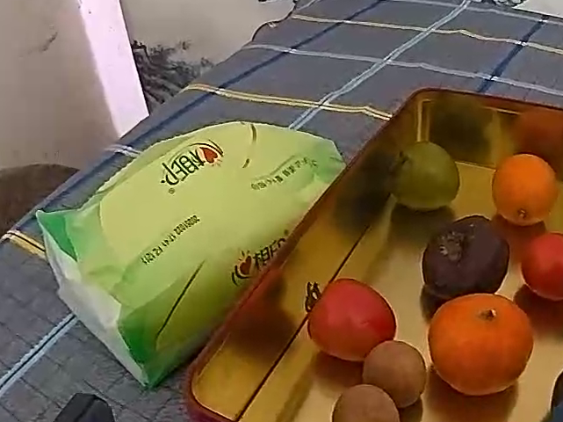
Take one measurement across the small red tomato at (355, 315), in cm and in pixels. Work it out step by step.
Real span ~ 3.1 cm
Edges: (322, 350), (378, 293)
Span in pixels = sqrt((378 - 322)**2 + (350 - 293)**2) = 80 px
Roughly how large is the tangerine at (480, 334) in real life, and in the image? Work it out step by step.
Real span ~ 3.7 cm
Edges: (478, 293), (484, 394)
Span in pixels = sqrt((484 - 478)**2 + (394 - 293)**2) = 101 px
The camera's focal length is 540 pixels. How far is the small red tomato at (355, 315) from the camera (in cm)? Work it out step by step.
Depth = focal length * real span / span in pixels = 540 * 3.1 / 80 = 20.9 cm
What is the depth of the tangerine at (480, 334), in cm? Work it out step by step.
Depth = focal length * real span / span in pixels = 540 * 3.7 / 101 = 19.8 cm
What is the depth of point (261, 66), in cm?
49.3
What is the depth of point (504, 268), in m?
0.225
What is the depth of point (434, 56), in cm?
48.0
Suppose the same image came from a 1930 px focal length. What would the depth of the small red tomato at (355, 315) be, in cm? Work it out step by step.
Depth = focal length * real span / span in pixels = 1930 * 3.1 / 80 = 74.8 cm
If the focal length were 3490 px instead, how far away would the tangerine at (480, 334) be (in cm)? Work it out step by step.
Depth = focal length * real span / span in pixels = 3490 * 3.7 / 101 = 127.9 cm
